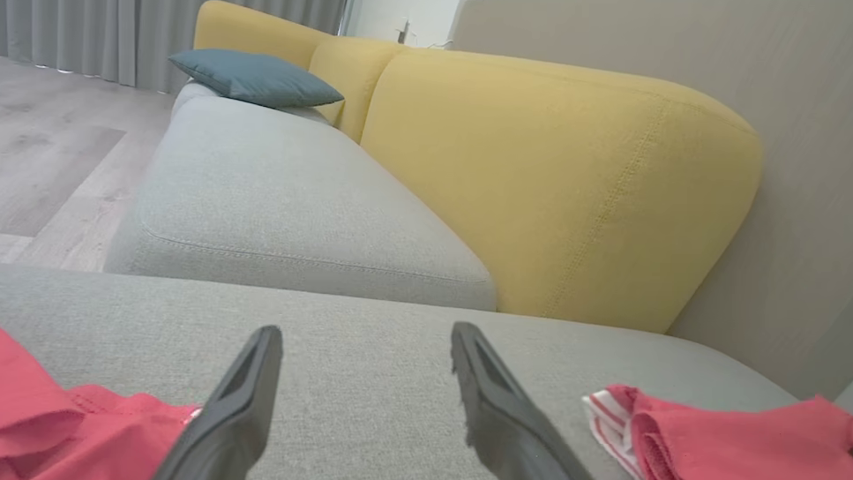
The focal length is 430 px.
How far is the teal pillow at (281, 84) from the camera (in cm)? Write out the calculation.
Actual size ≈ 65.8 cm
Opposite edges: (170, 57), (343, 99)
Apparent size = √((343 − 170)² + (99 − 57)²) = 178 px
Depth = focal length × actual size ÷ apparent size = 430 × 65.8 ÷ 178 = 159.0 cm
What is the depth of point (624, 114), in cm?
58.8
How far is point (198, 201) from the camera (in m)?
0.571
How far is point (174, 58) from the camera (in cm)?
159.7
